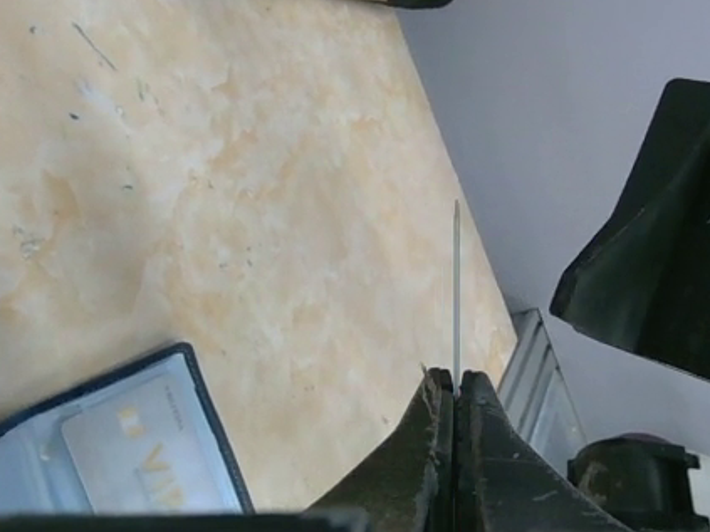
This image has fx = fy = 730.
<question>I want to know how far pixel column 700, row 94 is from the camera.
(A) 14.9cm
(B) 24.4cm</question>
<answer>B</answer>
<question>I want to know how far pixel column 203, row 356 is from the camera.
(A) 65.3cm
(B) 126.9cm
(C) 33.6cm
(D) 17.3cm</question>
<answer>C</answer>
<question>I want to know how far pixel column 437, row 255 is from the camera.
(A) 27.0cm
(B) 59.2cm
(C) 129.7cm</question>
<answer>B</answer>
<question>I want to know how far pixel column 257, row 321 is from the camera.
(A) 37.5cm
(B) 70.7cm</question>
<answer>A</answer>
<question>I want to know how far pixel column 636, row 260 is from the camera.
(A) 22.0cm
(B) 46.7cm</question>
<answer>A</answer>
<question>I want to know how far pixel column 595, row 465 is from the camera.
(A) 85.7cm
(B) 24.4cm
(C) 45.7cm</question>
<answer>C</answer>
